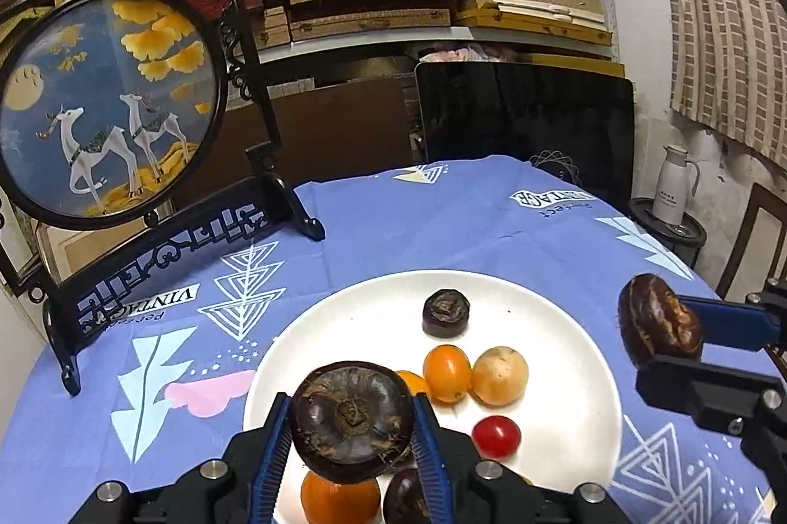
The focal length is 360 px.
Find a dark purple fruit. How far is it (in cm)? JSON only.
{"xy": [407, 520], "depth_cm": 15.7}
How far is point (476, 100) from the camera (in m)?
0.939
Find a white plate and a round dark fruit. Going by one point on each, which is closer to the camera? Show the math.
White plate: at (568, 413), depth: about 20.9 cm
Round dark fruit: at (446, 309), depth: about 28.2 cm
Depths: 20.9 < 28.2
Closer: white plate
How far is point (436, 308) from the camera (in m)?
0.284
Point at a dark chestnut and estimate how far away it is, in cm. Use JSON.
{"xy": [350, 408], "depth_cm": 10.8}
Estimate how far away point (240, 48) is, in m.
0.348
